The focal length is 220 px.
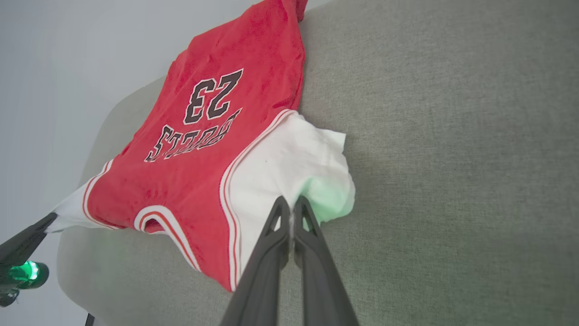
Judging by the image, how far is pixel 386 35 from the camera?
240mm

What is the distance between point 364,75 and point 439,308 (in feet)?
0.696

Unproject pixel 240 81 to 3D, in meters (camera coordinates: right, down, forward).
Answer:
(-0.064, -0.126, 0.288)

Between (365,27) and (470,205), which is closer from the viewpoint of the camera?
(470,205)

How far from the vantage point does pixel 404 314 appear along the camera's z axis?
0.504ft

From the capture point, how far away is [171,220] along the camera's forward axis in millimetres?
237

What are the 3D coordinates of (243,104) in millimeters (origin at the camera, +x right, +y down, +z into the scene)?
(-56, -89, 268)

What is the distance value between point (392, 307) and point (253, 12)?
14.24 inches

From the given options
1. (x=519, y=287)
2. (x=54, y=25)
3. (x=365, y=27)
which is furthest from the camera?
(x=54, y=25)

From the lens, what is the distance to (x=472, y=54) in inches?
7.31

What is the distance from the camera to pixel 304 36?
31.4 centimetres

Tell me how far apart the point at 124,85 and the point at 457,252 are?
1021mm

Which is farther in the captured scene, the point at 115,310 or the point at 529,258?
the point at 115,310

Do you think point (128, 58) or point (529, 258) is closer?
point (529, 258)

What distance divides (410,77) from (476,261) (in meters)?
0.161

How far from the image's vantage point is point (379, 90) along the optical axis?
0.216 m

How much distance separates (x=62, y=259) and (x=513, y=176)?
2.555 ft

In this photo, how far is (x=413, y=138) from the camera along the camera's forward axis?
0.185m

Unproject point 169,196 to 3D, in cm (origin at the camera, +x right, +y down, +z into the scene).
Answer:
(-13.6, 2.0, 25.1)

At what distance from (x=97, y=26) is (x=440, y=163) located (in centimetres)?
85.7

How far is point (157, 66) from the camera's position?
0.693 meters

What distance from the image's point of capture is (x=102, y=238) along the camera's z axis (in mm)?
410

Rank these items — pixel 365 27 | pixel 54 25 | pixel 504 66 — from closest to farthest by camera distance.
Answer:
pixel 504 66, pixel 365 27, pixel 54 25
